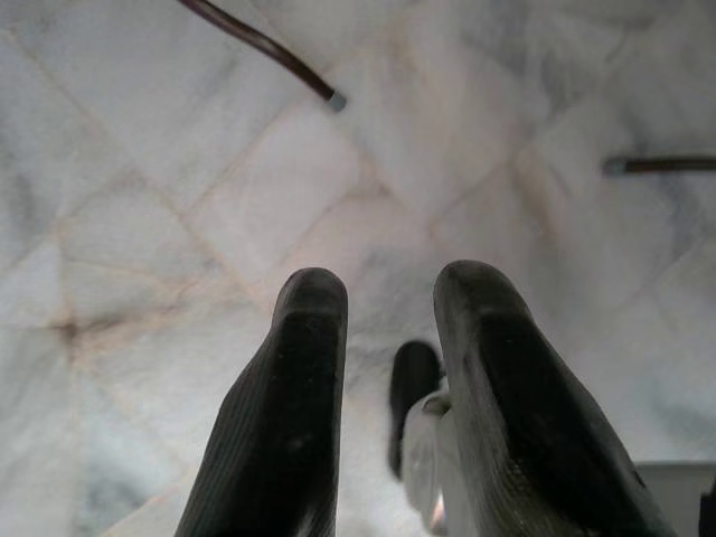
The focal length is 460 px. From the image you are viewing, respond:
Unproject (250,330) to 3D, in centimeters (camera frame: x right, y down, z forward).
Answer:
(-15.4, 8.8, 63.6)

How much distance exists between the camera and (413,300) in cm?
65.1

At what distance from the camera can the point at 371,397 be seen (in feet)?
2.10

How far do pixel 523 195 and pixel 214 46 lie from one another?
499 millimetres

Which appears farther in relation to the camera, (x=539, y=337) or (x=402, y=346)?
(x=402, y=346)

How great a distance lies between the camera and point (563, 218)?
67.3 cm

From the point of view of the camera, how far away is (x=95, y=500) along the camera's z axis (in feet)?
2.00

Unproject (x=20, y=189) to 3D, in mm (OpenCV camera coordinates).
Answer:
(-478, -109, 638)

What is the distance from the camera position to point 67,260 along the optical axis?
633mm

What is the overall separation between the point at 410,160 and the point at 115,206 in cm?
42.2

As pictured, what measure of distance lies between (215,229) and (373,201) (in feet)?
0.74

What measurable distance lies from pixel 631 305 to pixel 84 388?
0.79 m

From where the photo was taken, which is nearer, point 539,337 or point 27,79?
point 539,337

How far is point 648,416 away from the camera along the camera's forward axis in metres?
0.67

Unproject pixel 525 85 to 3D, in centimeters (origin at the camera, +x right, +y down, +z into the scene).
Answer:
(24.6, -27.2, 68.2)

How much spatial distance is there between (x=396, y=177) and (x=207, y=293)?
0.31m

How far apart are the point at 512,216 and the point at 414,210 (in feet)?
0.48

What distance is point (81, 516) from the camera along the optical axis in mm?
609

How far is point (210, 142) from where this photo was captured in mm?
651

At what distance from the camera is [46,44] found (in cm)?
65.9
